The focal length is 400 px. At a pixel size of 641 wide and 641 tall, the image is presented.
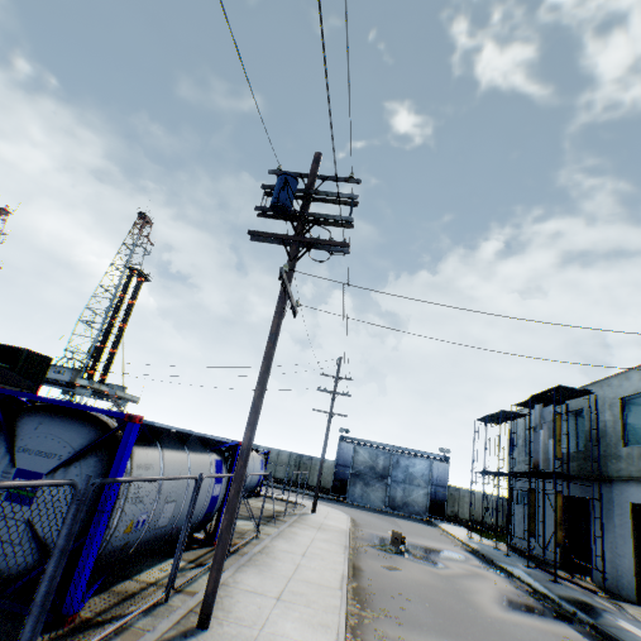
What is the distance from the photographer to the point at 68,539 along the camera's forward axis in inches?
177

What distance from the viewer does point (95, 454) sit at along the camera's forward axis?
22.5 feet

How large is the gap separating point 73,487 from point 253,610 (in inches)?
211

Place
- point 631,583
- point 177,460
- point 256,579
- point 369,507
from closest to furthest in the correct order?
1. point 177,460
2. point 256,579
3. point 631,583
4. point 369,507

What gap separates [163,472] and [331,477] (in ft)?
121

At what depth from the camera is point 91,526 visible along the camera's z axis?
20.8 ft

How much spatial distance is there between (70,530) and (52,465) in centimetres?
277

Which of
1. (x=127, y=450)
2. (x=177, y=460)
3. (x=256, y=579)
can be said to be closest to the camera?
(x=127, y=450)

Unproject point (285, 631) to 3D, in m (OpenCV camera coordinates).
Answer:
(-0.63, 5.52, 7.32)

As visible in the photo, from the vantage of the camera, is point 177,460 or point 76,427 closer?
point 76,427

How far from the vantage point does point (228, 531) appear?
7.21 m

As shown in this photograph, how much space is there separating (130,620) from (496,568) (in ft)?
63.4

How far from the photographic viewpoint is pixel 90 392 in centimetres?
5395

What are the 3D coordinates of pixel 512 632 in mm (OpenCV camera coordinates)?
(4964, 8071, 10693)

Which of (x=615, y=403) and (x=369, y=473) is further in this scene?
(x=369, y=473)

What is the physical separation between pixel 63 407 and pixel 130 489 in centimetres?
191

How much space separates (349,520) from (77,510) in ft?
77.2

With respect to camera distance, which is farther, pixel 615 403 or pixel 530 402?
pixel 530 402

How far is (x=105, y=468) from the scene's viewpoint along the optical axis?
268 inches

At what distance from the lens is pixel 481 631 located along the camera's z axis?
10.3 metres

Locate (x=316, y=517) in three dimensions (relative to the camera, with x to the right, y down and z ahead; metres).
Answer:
(-0.23, 11.19, 23.26)

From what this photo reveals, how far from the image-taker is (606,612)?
14477 mm

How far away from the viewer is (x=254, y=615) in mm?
7758
